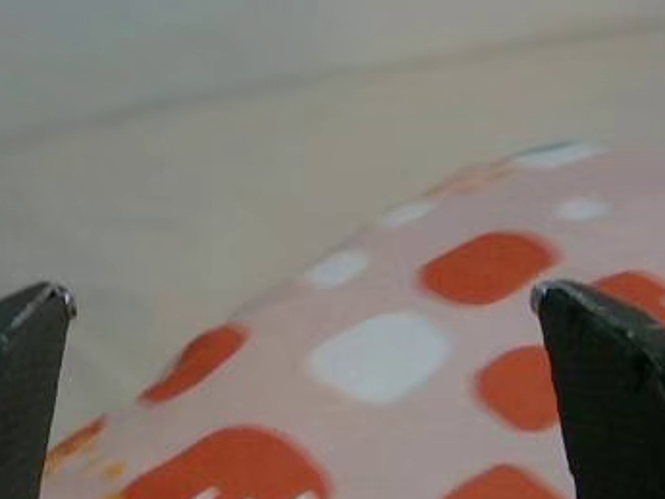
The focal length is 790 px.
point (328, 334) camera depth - 35.4 centimetres.
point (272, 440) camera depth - 30.8 centimetres.
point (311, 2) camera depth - 83.8 centimetres.
